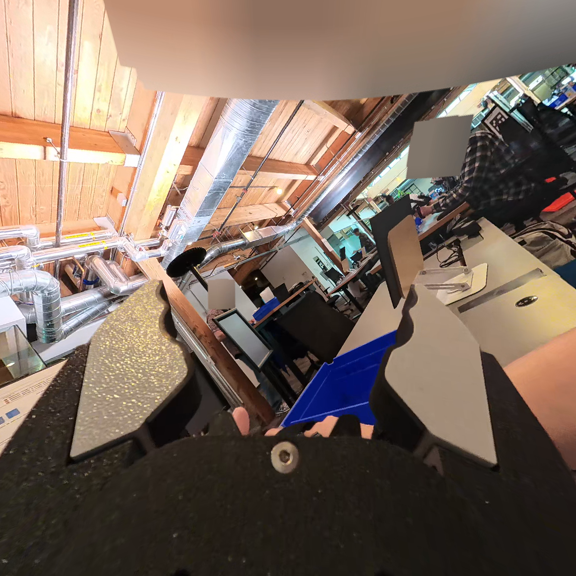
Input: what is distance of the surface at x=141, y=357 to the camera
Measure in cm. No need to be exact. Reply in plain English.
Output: Along the camera's viewing axis, the surface at x=141, y=357 is 7 cm out.
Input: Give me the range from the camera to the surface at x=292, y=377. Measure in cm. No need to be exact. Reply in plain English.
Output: The surface at x=292, y=377 is at a depth of 406 cm.
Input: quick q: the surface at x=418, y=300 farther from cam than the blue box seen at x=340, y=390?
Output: Nope
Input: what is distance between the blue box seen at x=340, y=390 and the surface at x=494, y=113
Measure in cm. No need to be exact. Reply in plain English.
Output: A string stretched from the blue box seen at x=340, y=390 to the surface at x=494, y=113 would measure 260 cm.
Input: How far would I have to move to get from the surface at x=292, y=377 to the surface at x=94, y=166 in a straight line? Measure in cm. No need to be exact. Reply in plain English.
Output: In the real scene, the surface at x=292, y=377 and the surface at x=94, y=166 are separated by 381 cm, point to point.
